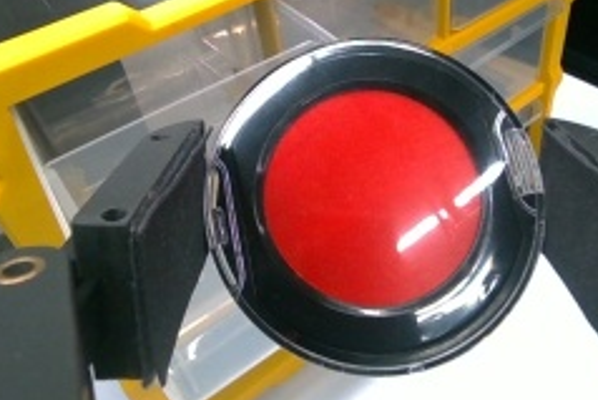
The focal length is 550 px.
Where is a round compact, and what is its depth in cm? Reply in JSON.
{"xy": [373, 202], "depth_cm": 8.3}
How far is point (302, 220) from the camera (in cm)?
8.2
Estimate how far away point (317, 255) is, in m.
0.081
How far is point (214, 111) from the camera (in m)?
0.216
